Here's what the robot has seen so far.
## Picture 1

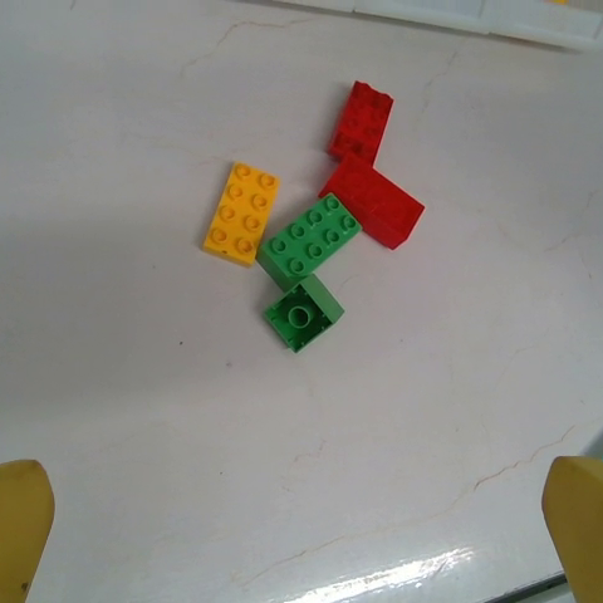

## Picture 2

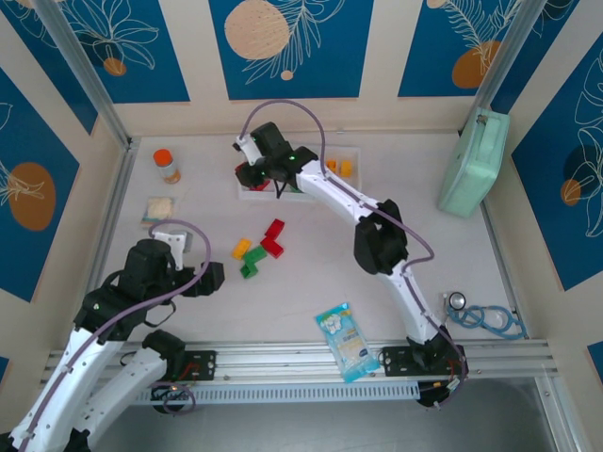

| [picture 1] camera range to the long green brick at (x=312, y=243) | 12 inches |
